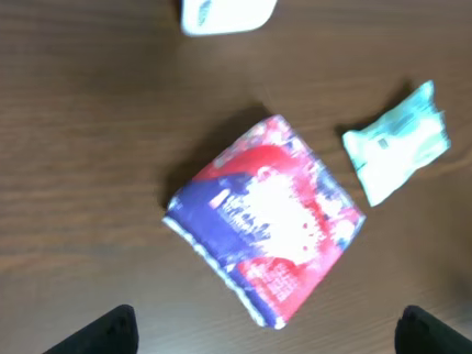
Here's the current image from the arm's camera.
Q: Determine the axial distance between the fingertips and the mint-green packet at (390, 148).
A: about 27.1 centimetres
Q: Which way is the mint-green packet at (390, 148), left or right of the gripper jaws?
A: right
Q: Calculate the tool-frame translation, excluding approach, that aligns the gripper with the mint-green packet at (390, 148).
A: right: 12.4 centimetres and down: 4.0 centimetres
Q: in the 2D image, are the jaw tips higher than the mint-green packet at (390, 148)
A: no
